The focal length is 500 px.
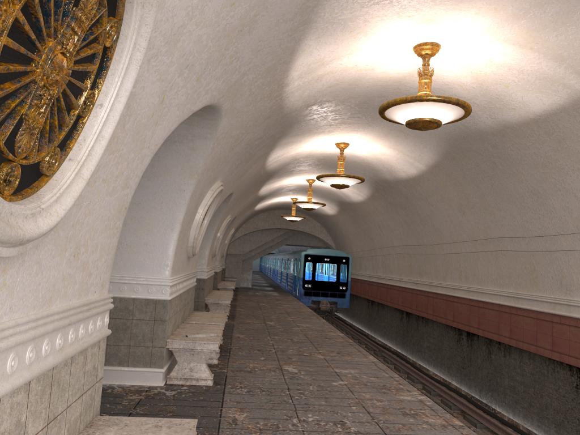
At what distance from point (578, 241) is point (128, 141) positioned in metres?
6.52

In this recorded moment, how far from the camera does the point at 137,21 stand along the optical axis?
6.43 ft

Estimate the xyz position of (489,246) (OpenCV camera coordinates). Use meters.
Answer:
(3.78, 0.54, 9.50)

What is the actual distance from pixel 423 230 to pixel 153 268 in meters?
8.31

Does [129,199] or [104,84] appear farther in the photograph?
[129,199]

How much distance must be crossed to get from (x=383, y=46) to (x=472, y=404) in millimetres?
7272

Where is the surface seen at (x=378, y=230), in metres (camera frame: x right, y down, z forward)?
(2.87, 0.42, 16.39)

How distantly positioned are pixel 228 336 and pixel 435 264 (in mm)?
5553

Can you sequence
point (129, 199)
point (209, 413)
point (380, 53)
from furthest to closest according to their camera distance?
point (380, 53), point (209, 413), point (129, 199)

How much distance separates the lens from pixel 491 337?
31.0 ft

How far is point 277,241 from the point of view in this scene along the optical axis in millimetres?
26227

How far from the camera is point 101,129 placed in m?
2.09

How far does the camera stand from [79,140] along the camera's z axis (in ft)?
6.64

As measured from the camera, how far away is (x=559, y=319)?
7509 mm

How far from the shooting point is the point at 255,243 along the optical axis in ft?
83.2

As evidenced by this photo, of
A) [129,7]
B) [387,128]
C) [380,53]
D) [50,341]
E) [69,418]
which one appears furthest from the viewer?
[387,128]

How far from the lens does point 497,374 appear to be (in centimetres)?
936

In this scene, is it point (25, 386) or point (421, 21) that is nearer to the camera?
point (25, 386)

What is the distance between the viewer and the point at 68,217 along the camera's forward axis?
222cm

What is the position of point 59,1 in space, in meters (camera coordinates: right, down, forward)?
(-0.69, -0.65, 1.50)

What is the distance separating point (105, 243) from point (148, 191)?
2.90 metres

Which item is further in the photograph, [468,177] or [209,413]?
[468,177]

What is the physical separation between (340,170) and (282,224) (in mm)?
14441
